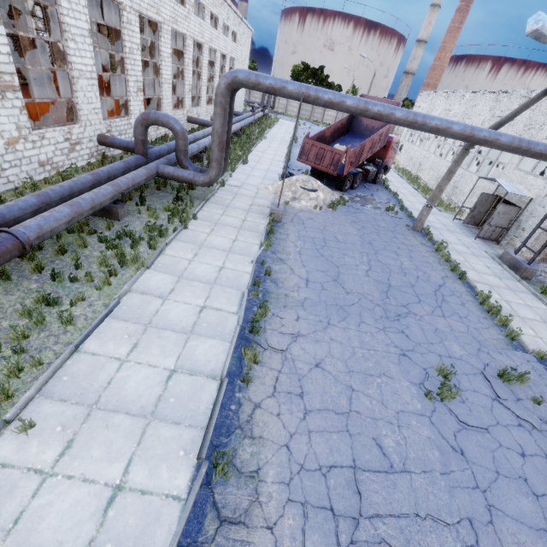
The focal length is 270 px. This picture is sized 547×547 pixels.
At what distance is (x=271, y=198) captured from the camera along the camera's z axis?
49.9ft

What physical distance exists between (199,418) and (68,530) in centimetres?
205

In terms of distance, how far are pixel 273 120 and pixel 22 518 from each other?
51.7 meters

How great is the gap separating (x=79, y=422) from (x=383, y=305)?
27.1 ft

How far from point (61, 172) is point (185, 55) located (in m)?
17.2

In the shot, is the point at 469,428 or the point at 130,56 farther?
the point at 130,56

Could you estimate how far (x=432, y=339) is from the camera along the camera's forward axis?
8.07m

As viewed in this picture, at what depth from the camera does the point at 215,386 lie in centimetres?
552

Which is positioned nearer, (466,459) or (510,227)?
(466,459)

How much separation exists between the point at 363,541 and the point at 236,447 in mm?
2267

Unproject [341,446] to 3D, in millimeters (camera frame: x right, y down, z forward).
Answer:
(1257, 3201, 5059)

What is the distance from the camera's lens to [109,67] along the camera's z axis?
38594 millimetres

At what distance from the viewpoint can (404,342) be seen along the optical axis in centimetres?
774

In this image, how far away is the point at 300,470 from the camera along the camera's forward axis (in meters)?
4.61

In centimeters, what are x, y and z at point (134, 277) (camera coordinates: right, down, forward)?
(-380, 11, 748)

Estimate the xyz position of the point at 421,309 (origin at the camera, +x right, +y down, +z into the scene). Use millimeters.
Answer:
(5007, 1226, 9234)

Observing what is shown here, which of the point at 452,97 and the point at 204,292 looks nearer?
the point at 204,292

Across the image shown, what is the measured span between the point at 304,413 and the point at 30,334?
5.73 m

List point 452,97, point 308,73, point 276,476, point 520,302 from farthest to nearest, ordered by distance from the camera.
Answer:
point 308,73
point 452,97
point 520,302
point 276,476

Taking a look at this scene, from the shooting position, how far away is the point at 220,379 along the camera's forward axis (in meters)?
5.66

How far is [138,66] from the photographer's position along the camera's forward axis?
53.7 ft

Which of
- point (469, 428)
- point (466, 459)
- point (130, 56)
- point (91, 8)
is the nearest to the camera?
point (466, 459)

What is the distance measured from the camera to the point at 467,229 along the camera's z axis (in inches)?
703
